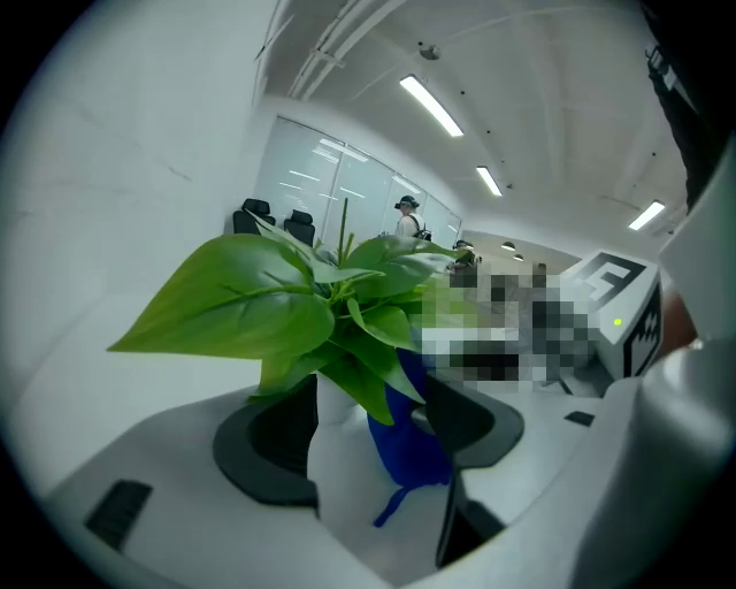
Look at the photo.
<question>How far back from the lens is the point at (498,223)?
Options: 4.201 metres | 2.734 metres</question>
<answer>4.201 metres</answer>
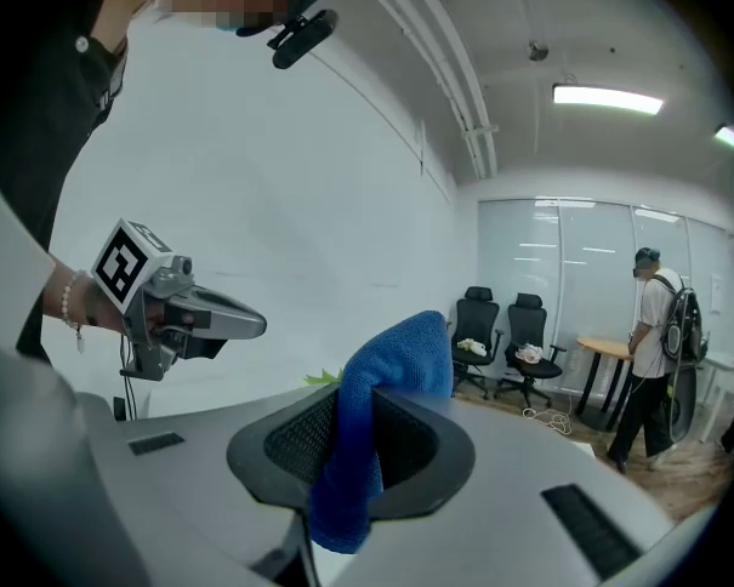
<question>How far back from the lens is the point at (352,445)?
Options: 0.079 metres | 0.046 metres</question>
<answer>0.079 metres</answer>
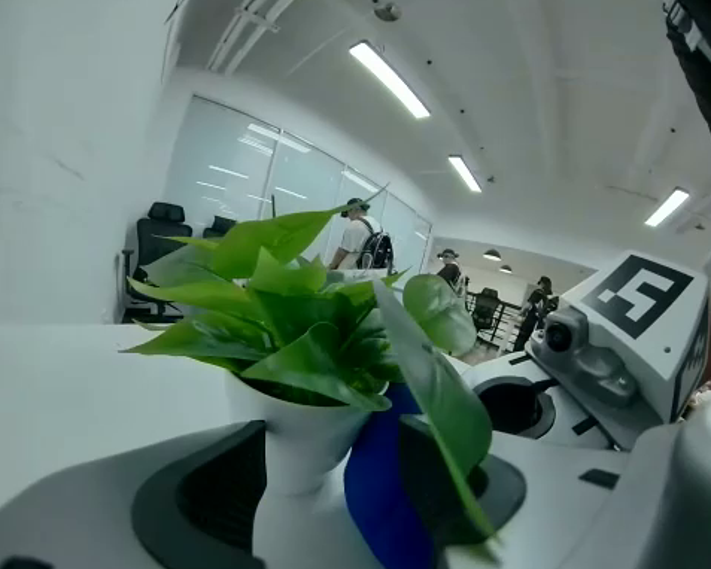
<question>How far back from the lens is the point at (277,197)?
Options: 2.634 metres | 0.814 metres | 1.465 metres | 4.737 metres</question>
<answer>2.634 metres</answer>
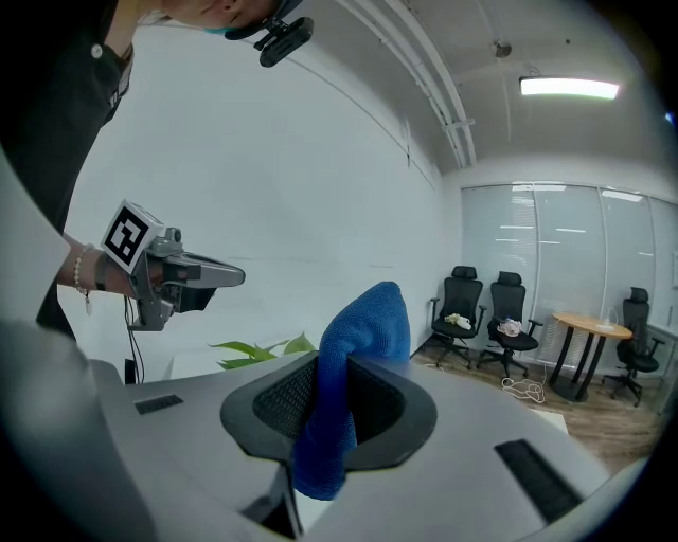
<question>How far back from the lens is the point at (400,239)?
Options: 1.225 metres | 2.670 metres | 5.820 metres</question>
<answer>1.225 metres</answer>
